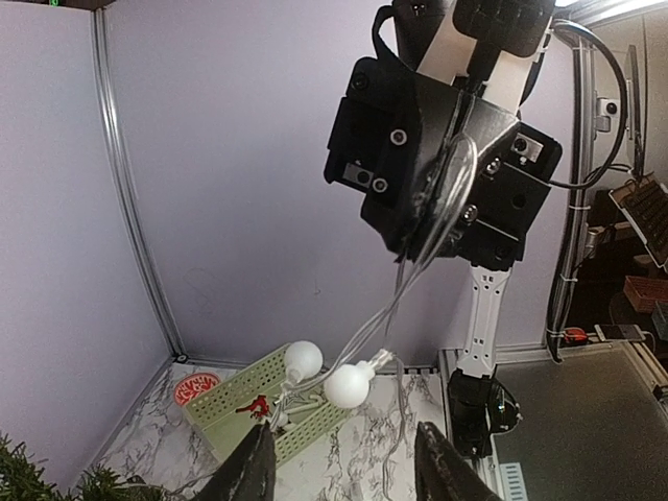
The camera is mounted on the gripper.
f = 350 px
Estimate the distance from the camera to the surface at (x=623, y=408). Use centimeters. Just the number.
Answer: 52.5
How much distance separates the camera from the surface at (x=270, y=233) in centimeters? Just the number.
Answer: 75.6
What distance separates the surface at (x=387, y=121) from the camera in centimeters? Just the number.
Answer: 13.9
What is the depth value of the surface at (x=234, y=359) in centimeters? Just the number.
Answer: 93.1
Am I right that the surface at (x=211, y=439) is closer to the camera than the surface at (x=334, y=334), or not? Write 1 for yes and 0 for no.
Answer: 1
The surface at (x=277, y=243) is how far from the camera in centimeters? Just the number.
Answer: 76.4
